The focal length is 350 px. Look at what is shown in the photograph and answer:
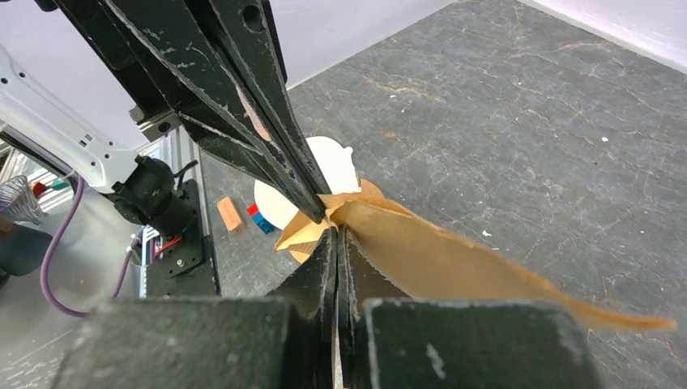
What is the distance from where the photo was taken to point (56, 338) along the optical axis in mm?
542

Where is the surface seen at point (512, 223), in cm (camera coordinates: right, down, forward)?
(20.6, 3.3, 42.1)

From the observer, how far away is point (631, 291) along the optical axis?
342 mm

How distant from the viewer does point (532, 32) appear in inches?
24.01

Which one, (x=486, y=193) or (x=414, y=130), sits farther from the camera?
(x=414, y=130)

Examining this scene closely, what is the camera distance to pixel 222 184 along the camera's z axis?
63.8 cm

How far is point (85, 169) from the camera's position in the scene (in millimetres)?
439

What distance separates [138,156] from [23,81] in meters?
0.14

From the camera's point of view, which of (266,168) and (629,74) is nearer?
(266,168)

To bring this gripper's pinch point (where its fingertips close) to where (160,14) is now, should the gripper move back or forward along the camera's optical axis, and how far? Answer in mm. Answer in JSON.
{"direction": "back", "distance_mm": 38}

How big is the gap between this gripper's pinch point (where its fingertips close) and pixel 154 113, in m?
0.11

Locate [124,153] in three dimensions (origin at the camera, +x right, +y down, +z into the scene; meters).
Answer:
(-0.292, -0.057, 0.467)

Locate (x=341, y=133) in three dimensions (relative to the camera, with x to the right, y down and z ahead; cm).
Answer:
(-0.1, -10.9, 61.5)

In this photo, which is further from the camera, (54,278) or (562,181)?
(54,278)

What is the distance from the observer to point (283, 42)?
764 mm

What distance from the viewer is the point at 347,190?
0.994 ft

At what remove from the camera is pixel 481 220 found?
436mm

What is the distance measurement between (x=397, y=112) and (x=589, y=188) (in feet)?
1.00

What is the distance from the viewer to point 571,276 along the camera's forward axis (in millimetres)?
367

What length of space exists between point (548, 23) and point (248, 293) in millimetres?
670

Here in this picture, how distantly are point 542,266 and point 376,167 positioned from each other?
261 mm

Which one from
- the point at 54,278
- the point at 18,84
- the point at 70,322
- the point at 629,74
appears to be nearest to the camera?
the point at 18,84

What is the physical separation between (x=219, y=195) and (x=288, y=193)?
506 mm

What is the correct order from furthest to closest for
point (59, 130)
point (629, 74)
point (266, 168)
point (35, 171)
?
point (35, 171) > point (629, 74) > point (59, 130) > point (266, 168)

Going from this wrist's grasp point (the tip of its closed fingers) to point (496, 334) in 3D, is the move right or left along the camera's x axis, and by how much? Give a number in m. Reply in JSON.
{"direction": "right", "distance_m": 0.016}

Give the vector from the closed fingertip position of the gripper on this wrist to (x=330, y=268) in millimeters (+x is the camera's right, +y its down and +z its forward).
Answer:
(-1, 4, -51)

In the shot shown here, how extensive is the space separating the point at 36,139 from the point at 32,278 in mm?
396
